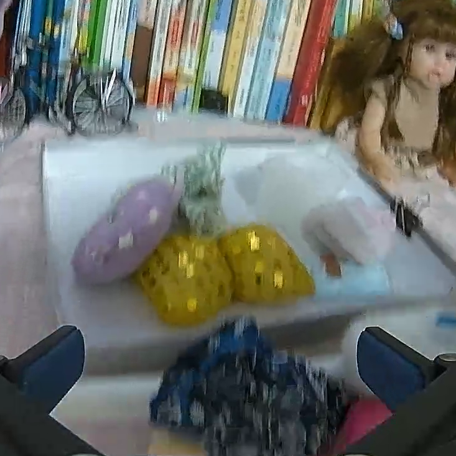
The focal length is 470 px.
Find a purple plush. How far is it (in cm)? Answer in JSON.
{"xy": [138, 221], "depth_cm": 26.7}
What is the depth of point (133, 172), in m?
0.415
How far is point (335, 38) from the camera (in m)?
0.528
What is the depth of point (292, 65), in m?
0.564
